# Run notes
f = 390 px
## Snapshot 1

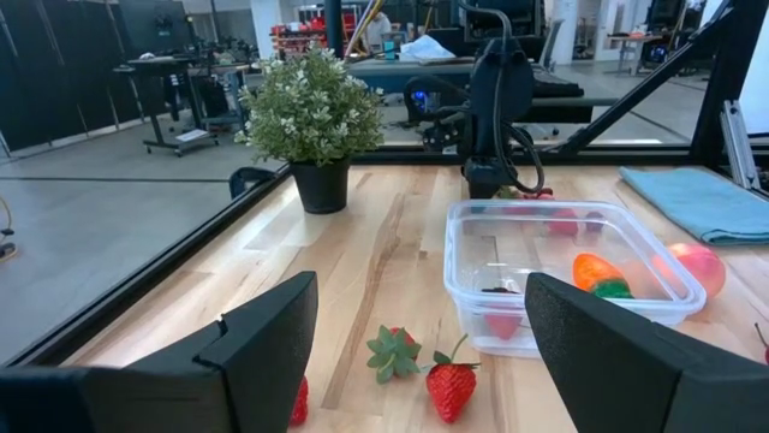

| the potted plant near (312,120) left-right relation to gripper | Left. |
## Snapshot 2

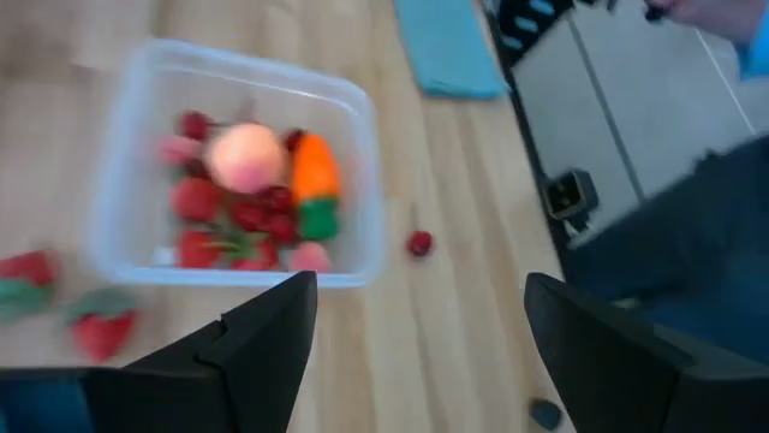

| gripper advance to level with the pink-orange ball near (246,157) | 18 cm. |
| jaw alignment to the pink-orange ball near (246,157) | Left: 11 cm, up: 0 cm. |
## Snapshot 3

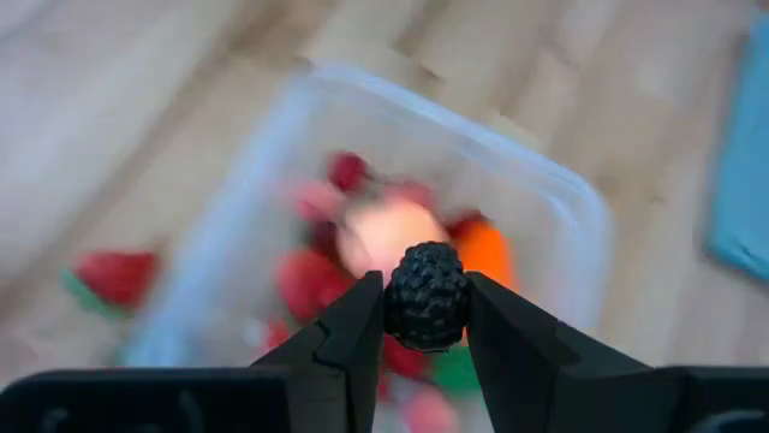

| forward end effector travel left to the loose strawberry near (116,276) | 7 cm. |
